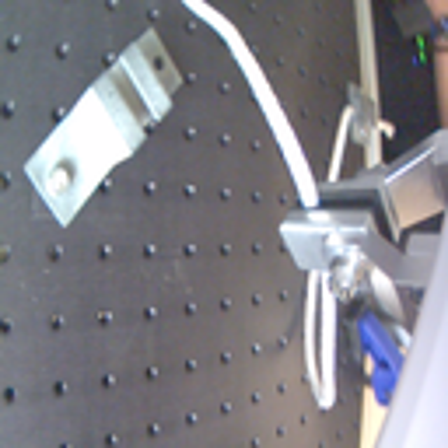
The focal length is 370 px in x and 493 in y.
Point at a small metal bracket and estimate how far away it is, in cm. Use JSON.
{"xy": [106, 124], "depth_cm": 15.6}
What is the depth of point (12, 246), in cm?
15.0
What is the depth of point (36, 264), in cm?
15.7
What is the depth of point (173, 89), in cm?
19.9
